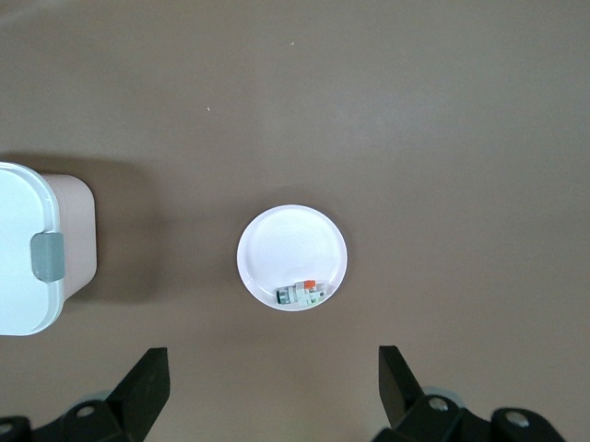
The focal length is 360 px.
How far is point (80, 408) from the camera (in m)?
0.10
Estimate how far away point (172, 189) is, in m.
0.60
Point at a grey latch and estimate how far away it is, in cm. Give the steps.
Pixel: (48, 253)
Endpoints: (46, 233), (49, 281)
Apparent size = √((49 - 46)² + (281 - 233)²) = 48 px
Real size ≈ 6.5 cm
Distance = focal length · real size / apparent size = 360 · 6.5 / 48 = 48.8 cm
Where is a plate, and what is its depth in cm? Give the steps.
Pixel: (291, 244)
Endpoints: (237, 258), (347, 258)
Apparent size = 347 - 237 = 110 px
Real size ≈ 18.5 cm
Distance = focal length · real size / apparent size = 360 · 18.5 / 110 = 60.5 cm
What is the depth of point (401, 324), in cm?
63.6
